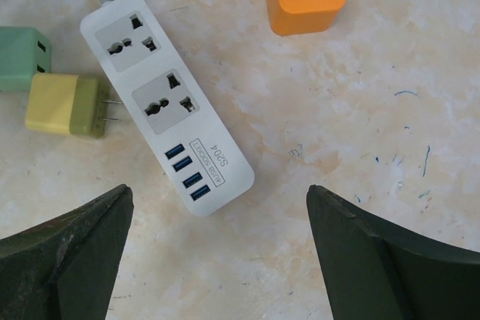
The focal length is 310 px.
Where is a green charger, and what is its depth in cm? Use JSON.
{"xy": [7, 51], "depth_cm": 21.1}
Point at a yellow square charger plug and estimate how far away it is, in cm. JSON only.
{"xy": [66, 100], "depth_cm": 20.7}
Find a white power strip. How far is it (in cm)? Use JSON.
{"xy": [201, 158], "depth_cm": 20.1}
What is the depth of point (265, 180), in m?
0.233
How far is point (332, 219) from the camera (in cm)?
11.6
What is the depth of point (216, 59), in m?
0.243
